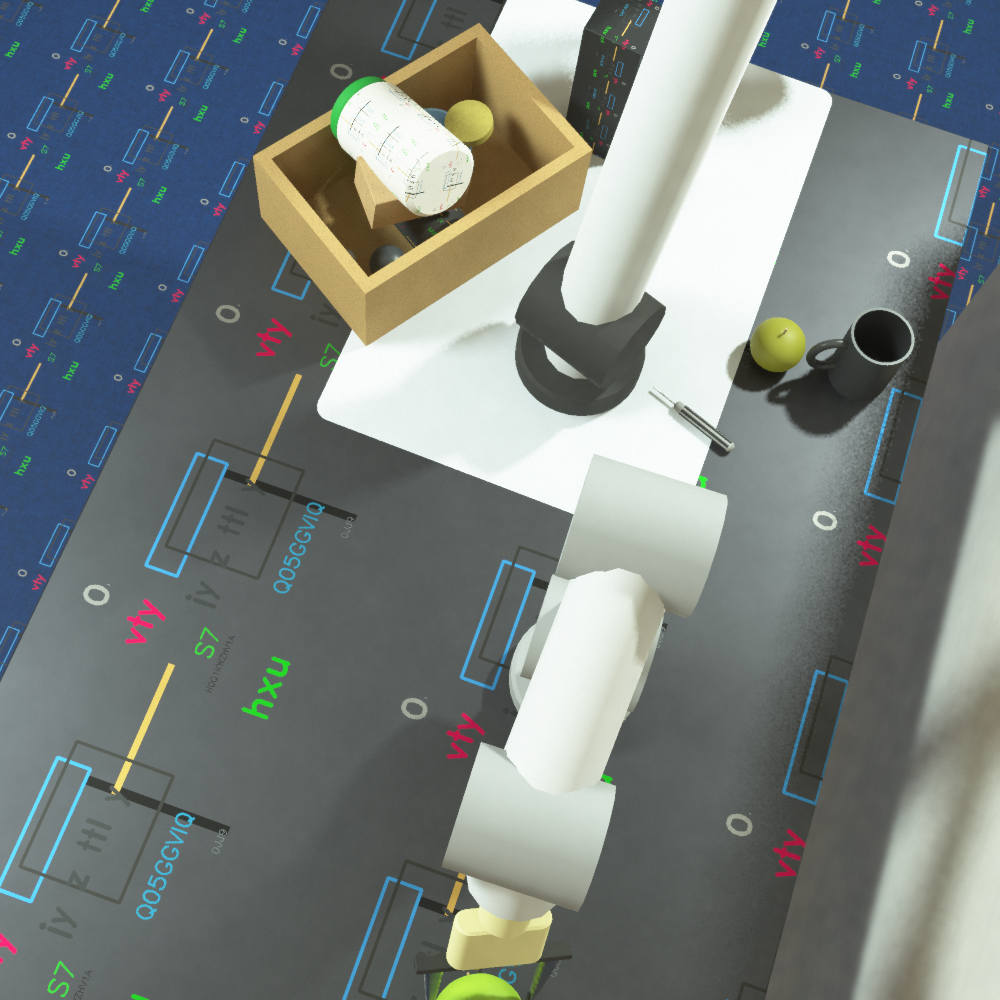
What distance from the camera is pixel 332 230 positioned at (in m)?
1.70

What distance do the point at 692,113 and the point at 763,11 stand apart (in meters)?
0.11

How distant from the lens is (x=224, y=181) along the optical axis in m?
2.54

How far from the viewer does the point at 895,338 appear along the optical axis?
1647 mm

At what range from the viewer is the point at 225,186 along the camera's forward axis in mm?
2538

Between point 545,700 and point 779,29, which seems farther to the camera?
point 779,29

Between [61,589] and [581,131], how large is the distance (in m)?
0.77

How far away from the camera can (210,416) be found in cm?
161.4

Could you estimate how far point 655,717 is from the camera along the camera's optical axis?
1534 mm

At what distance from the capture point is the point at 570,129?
5.359ft

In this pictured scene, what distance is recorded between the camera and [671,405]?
5.442 feet

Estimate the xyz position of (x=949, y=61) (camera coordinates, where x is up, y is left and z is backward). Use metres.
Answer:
(0.793, -0.812, -2.743)

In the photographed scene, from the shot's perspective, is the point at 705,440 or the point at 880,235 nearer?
the point at 705,440

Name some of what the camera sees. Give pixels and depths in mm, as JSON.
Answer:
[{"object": "mug", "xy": [877, 343], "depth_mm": 1679}, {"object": "jar", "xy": [402, 145], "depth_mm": 1532}]

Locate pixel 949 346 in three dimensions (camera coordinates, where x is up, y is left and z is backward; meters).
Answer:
(0.219, -0.641, -2.163)

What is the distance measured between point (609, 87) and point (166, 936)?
98.5cm

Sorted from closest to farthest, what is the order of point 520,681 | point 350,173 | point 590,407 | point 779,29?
point 520,681 < point 590,407 < point 350,173 < point 779,29

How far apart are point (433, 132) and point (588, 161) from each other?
0.644ft
